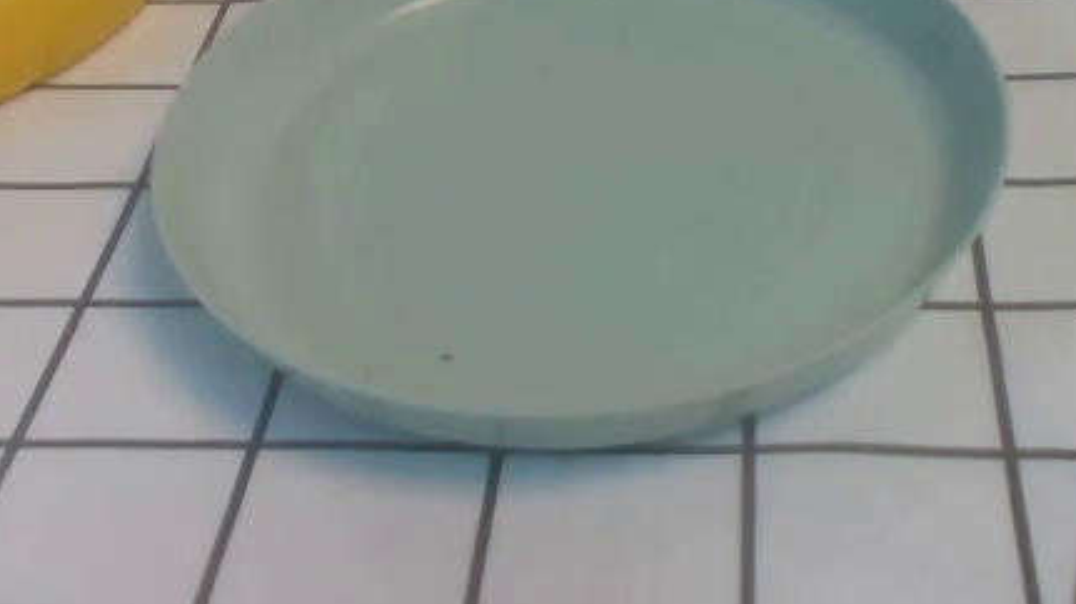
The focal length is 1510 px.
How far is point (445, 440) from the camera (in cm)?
31.4
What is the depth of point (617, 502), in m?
0.299
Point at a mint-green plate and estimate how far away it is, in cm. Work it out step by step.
Position in the image: (575, 170)
Edge pixels: (153, 172), (999, 172)
Apparent span = 999 - 153 = 846 px
Real span ~ 19.5 cm
Depth = focal length * real span / apparent span = 1510 * 19.5 / 846 = 34.8 cm
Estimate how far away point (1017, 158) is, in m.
0.370
